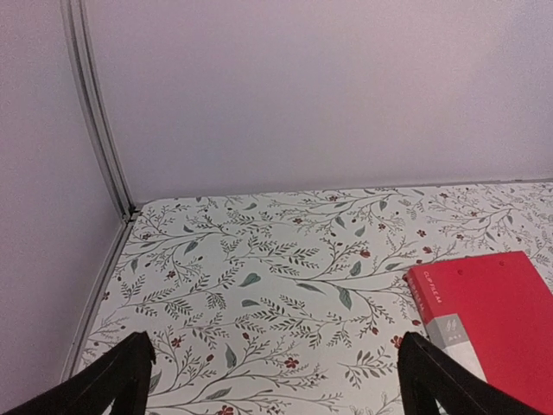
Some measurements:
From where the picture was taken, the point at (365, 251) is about 42.9 centimetres away.
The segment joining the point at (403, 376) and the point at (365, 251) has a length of 35.6 centimetres.
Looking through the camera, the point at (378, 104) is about 48.9 centimetres away.
